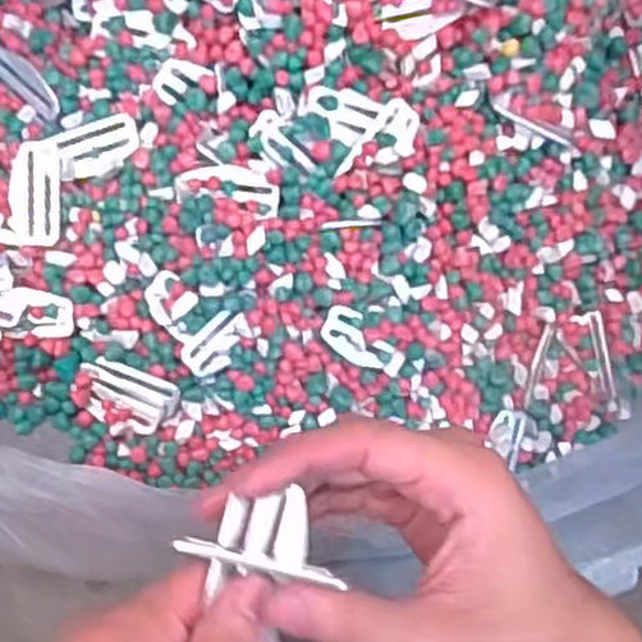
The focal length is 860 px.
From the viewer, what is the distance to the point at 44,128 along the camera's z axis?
1.701 feet

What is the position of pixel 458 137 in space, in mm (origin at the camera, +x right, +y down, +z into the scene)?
(79, -107, 543)

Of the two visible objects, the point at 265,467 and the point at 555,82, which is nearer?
the point at 265,467

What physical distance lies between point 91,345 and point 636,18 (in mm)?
416

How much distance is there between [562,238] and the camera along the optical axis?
580 millimetres

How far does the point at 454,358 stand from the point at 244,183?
16.8 centimetres

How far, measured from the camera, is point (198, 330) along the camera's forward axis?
1.659 feet

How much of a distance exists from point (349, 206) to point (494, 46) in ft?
0.412

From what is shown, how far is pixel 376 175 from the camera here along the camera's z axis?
0.530 meters

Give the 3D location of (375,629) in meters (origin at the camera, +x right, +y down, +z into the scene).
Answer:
(0.017, 0.096, 0.261)

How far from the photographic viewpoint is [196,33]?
0.515 meters

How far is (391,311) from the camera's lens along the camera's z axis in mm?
536

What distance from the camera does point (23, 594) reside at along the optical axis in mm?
483

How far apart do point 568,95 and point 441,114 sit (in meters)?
0.081

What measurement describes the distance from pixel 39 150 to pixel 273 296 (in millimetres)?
164

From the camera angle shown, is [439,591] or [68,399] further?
[68,399]

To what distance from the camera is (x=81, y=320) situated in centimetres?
51.4

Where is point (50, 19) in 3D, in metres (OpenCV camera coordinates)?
(-0.163, -0.180, 0.523)

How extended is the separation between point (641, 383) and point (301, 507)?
40.2cm

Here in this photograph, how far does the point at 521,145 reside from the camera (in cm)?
55.8

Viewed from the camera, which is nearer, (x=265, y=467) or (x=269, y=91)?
(x=265, y=467)
